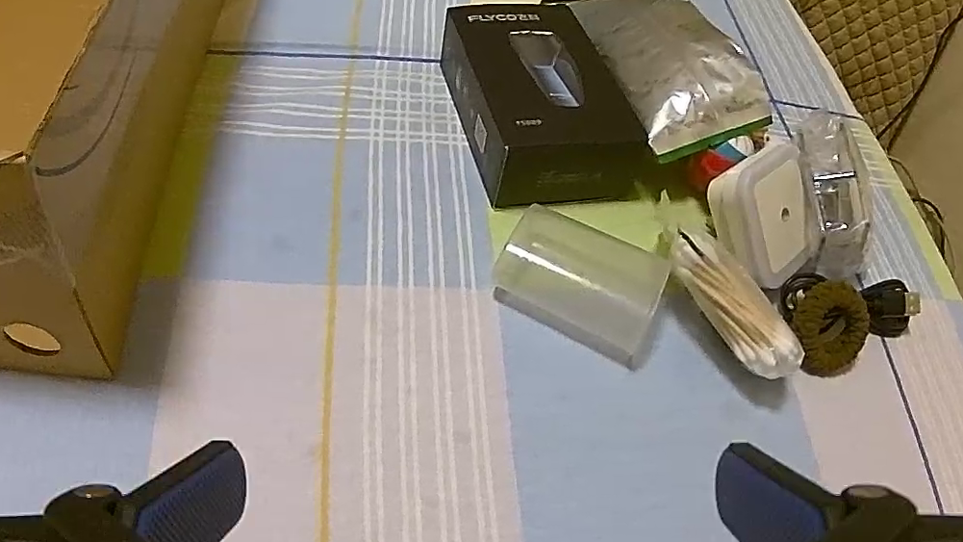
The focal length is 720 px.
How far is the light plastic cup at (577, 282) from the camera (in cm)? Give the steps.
True size: about 7.4 cm
Edges: (502, 251), (654, 314)
Size in the image = sqrt((654 - 502)^2 + (314 - 251)^2) = 165 px
Distance = focal length * true size / size in the image = 720 * 7.4 / 165 = 32.3 cm
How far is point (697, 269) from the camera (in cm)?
32.2
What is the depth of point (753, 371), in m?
0.308
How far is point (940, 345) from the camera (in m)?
0.369
